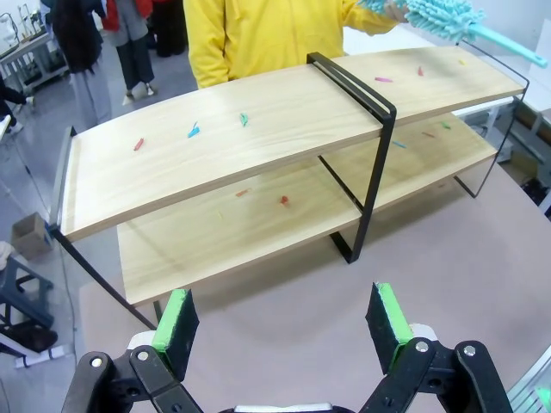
The shelves at (215, 146) have a depth from the camera of 1.2 feet.
Of the spot at pixel (83, 90) and the spot at pixel (51, 57), the one with the larger depth is the spot at pixel (51, 57).
The direct distance between the shelves at (215, 146) and the spot at pixel (269, 192) works out to 0.7 feet.
The camera is separated from the spot at pixel (273, 109) by 1.3 feet.
The scene depth at the spot at pixel (519, 153) is 6.3 feet.
From the lens, the spot at pixel (269, 192) is about 1.8 feet away.
Relative to the camera, the spot at pixel (176, 49) sits at a depth of 10.8 feet.
